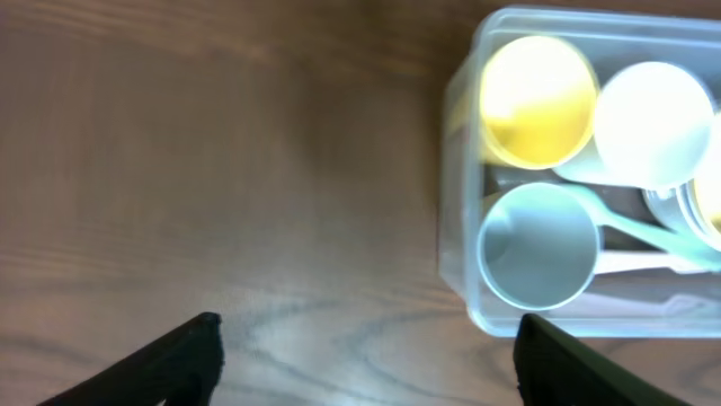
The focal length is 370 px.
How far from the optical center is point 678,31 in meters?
0.216

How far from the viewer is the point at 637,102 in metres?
0.224

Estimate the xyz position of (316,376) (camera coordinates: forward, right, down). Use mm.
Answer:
(292, -38, 138)

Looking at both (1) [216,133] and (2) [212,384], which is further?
(1) [216,133]

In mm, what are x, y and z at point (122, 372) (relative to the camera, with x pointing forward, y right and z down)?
(64, -43, 30)

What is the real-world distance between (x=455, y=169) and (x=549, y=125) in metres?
0.068

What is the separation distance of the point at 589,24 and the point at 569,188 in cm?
13.4

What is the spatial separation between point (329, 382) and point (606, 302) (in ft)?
0.808

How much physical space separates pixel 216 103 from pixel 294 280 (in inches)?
5.94

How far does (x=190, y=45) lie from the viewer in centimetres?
28.1

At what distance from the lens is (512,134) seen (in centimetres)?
25.6

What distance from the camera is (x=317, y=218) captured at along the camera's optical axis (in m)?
0.291

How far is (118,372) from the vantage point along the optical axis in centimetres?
6.4

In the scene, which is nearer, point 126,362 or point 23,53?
point 126,362

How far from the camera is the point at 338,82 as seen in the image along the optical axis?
29.2cm

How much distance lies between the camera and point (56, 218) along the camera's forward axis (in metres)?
0.273

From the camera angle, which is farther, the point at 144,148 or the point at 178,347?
the point at 144,148

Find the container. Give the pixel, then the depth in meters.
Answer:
[456,227], 0.225 meters
